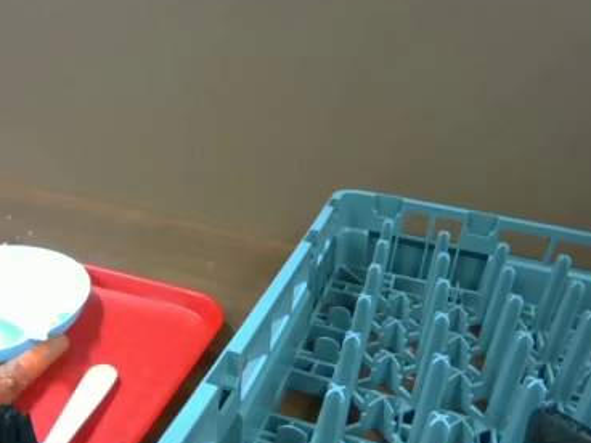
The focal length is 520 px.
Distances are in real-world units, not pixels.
The spot at (55, 312) and the spot at (577, 113) are 51.7 cm apart.
The z-distance from the camera to the spot at (216, 304) is 46.8 cm.
The distance between the lens and the spot at (328, 4) is 55.6 cm.
The range from the camera to the spot at (193, 201) is 67.6 cm.
The camera's distance to the spot at (55, 312) comes out to 40.6 cm.
